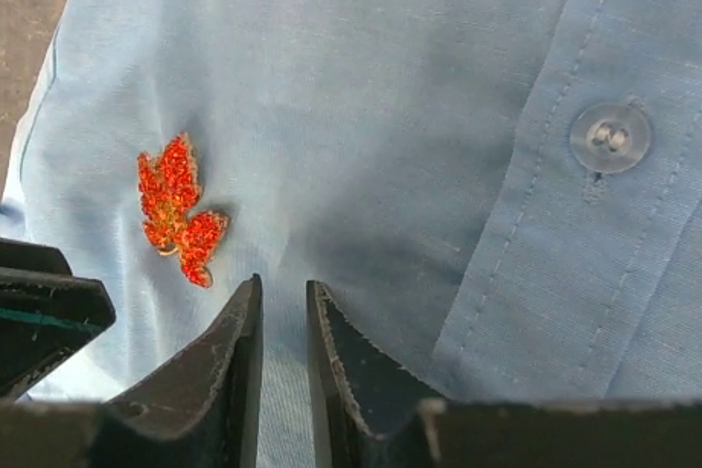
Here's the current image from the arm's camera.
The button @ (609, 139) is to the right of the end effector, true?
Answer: yep
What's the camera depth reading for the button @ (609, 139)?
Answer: roughly 97 millimeters
